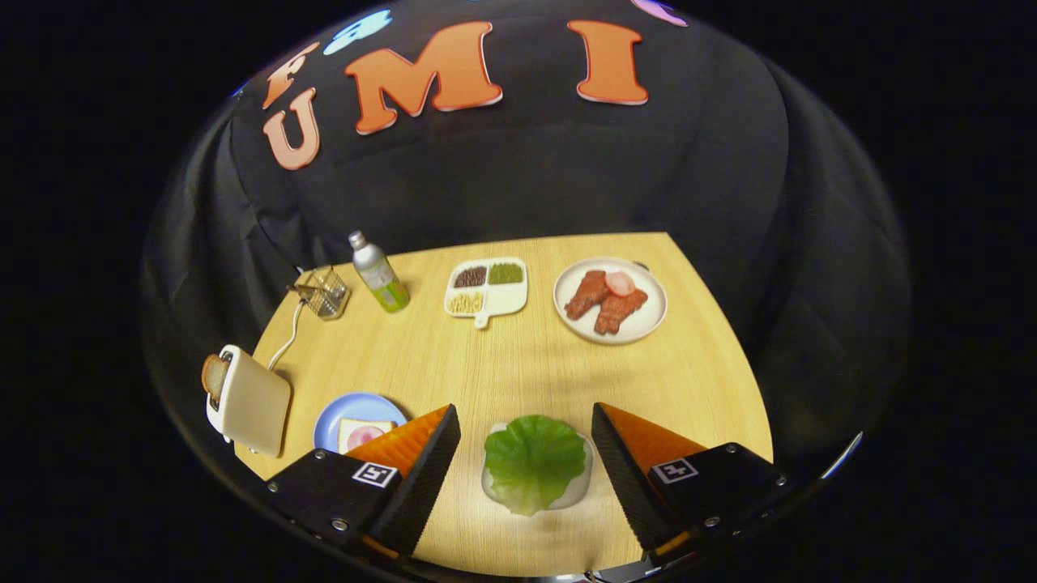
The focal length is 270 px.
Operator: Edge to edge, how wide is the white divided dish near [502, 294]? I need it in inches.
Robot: Looks like 6.6 inches.
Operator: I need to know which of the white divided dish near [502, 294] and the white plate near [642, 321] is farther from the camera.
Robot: The white divided dish.
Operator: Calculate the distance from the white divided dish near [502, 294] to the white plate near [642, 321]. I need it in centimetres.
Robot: ~26.0 centimetres
